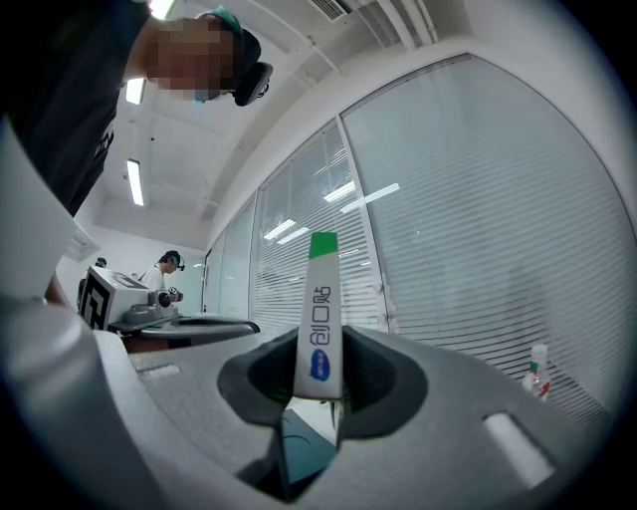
depth reading for pixel x=226, y=227 (meters): 2.26
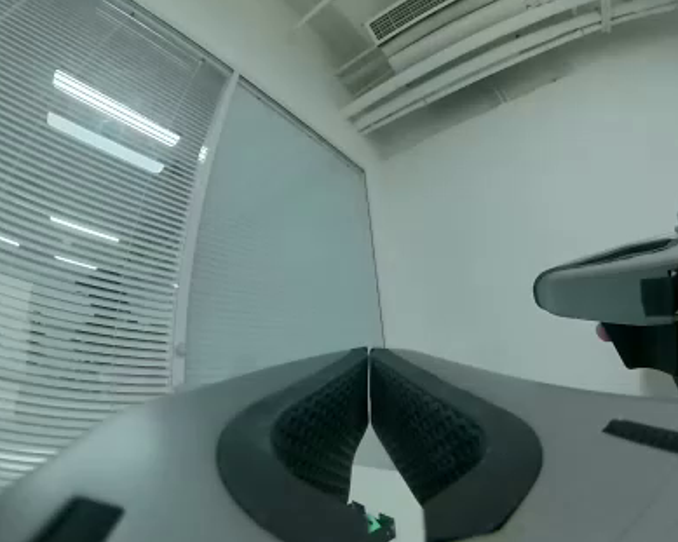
depth reading for pixel x=410, y=237 (meters): 1.64
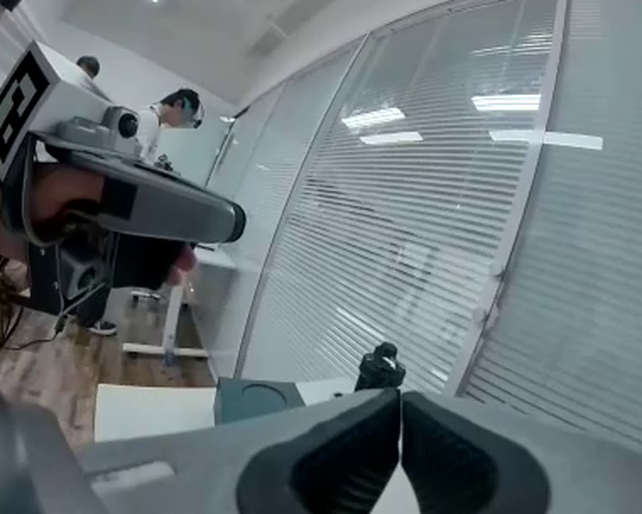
depth reading for pixel x=571, y=367 (meters): 0.29
